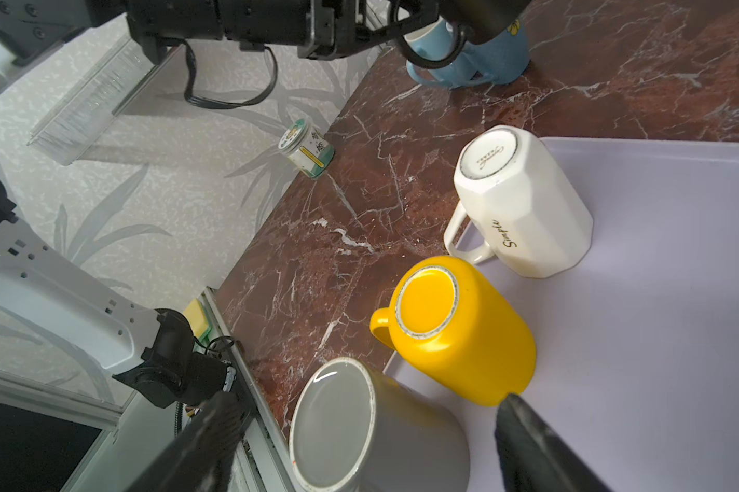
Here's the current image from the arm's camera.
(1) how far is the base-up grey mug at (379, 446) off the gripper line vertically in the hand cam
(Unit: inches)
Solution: down: 4.7
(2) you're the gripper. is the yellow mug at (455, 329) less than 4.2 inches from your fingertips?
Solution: no
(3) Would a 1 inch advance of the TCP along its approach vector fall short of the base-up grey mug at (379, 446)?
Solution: yes
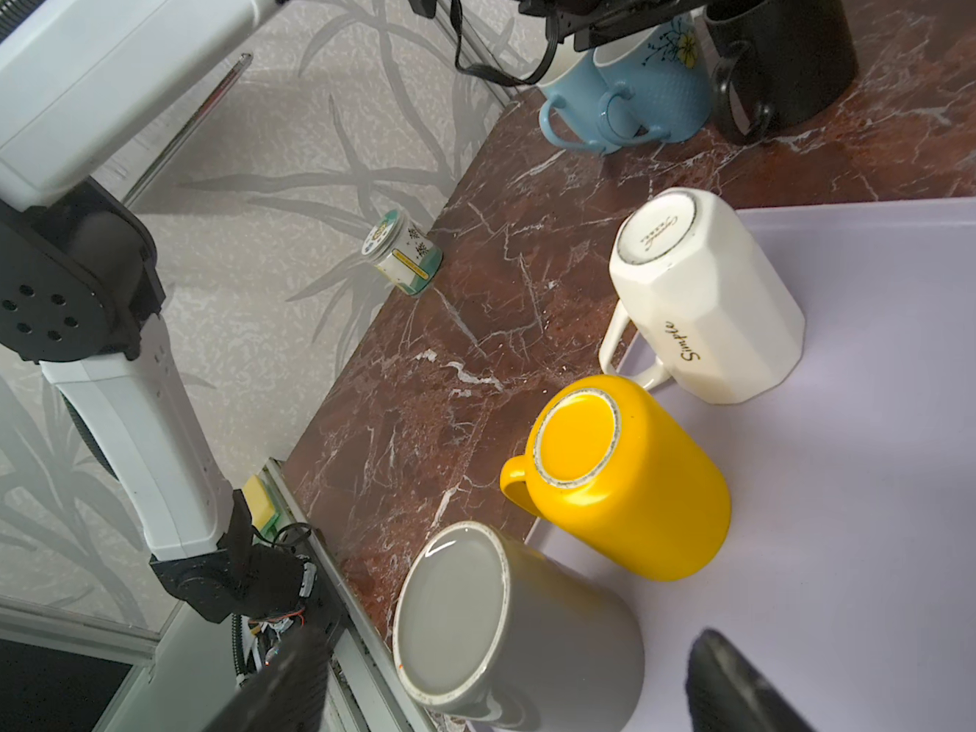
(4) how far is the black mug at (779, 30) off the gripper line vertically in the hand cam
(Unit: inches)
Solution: up: 5.0
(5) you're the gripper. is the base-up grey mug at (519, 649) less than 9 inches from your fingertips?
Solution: yes
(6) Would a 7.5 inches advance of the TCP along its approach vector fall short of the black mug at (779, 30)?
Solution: yes
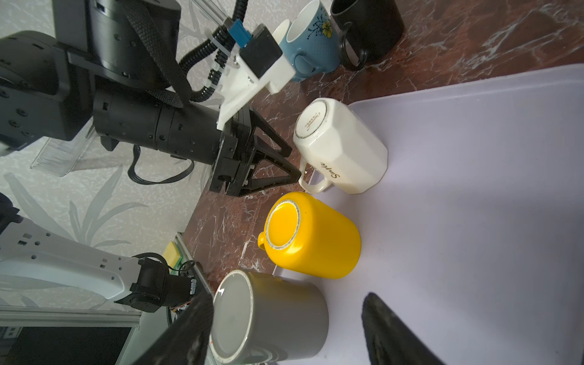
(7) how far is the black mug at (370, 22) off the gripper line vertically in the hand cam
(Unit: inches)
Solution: up: 6.0
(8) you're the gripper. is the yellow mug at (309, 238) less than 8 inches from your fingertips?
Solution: yes
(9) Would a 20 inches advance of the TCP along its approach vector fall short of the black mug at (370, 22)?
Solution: no
